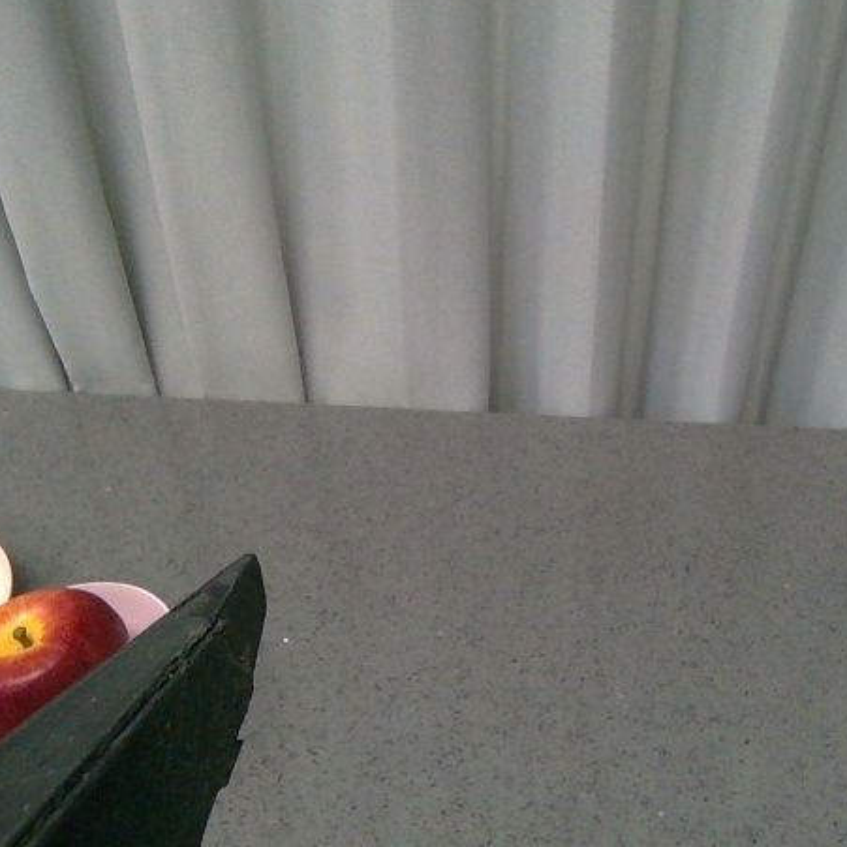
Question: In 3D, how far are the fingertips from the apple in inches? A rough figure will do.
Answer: 14

